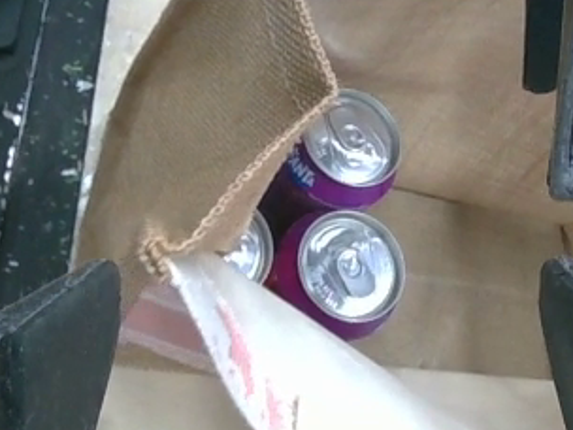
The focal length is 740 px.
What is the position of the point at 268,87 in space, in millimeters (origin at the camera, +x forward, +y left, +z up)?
(217, 5, 37)

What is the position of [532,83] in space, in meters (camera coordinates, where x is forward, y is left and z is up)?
(0.290, -0.099, 0.053)

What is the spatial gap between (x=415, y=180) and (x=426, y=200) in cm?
2.8

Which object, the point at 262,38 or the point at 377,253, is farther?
the point at 377,253

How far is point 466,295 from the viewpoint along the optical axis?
49.0 centimetres

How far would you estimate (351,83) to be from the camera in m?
0.375

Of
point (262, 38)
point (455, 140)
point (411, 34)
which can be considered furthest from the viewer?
point (455, 140)

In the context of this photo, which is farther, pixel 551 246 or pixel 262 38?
pixel 551 246

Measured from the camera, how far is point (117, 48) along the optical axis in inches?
18.52

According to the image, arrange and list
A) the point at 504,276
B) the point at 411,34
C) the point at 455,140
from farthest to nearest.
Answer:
the point at 504,276 → the point at 455,140 → the point at 411,34

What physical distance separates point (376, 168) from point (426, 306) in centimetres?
14.4

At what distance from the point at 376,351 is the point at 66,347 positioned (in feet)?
1.165

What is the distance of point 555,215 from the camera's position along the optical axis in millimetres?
495

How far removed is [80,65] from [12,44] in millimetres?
43

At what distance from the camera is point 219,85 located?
9.48 inches

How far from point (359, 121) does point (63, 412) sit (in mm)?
275

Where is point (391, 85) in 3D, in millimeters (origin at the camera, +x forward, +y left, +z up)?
(380, -55, 67)

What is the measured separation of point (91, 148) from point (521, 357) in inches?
12.07

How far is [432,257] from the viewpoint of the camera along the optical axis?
490 mm

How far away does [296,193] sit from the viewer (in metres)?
0.372

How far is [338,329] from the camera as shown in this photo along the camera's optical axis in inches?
13.47

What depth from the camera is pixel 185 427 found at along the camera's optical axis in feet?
1.355
